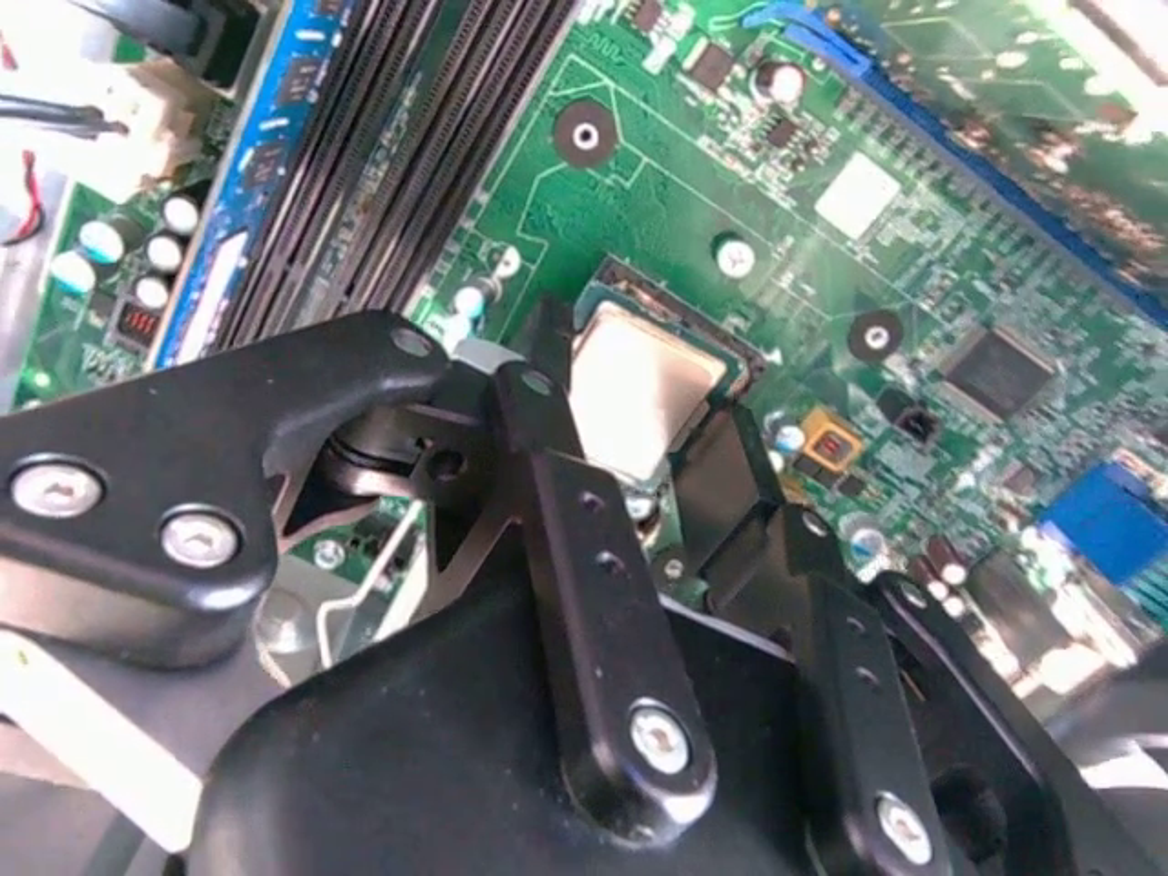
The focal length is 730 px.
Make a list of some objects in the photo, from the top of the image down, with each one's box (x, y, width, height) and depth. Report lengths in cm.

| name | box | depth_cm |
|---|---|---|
| blue RAM memory module | [151, 0, 205, 369] | 11.4 |
| blue RAM memory module | [741, 0, 427, 328] | 11.6 |
| green computer motherboard | [18, 0, 1150, 571] | 15.9 |

